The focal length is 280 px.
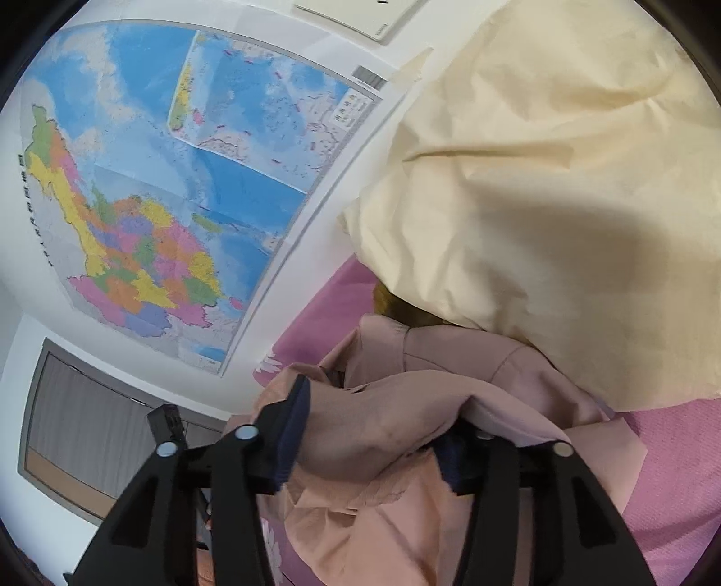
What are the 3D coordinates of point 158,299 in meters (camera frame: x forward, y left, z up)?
(0.468, 0.428, 0.025)

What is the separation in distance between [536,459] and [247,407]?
1.328m

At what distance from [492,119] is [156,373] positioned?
1.373 m

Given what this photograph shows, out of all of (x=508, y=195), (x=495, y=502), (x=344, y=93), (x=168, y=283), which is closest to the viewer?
(x=495, y=502)

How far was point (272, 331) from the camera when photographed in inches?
21.09

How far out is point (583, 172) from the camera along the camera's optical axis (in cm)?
7.6

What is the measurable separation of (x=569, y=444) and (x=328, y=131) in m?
0.278

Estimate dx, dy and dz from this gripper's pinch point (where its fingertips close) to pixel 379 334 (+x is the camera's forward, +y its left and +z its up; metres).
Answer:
(0.103, -0.013, 0.016)

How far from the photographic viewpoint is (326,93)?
0.185 metres

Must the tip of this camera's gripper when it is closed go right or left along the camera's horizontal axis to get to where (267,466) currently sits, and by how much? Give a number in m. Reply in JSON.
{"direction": "left", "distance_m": 0.029}

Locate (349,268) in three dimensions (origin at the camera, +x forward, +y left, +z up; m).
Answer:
(0.355, 0.018, 0.054)

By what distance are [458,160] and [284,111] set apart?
0.172 metres

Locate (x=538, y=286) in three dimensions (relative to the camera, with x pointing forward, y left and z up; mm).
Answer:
(106, -79, 11)

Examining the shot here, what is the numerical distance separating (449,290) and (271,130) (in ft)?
0.720

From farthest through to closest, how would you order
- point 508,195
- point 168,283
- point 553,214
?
point 168,283, point 508,195, point 553,214

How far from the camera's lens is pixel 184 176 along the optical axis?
0.249 metres

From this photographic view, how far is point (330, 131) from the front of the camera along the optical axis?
0.218 m

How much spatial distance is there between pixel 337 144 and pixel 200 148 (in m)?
0.151

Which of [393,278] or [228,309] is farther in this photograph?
[228,309]

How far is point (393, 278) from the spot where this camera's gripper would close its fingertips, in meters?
0.090

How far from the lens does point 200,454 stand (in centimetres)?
7.1

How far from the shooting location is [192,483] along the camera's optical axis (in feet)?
0.208

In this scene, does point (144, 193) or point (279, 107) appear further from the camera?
point (144, 193)

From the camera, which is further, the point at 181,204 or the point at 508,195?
the point at 181,204

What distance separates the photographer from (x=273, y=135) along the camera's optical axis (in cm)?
21.9

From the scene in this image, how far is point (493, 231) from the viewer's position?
12.8 centimetres

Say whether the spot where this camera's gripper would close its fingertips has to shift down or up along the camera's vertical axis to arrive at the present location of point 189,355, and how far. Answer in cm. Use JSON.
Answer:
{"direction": "down", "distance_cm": 9.9}
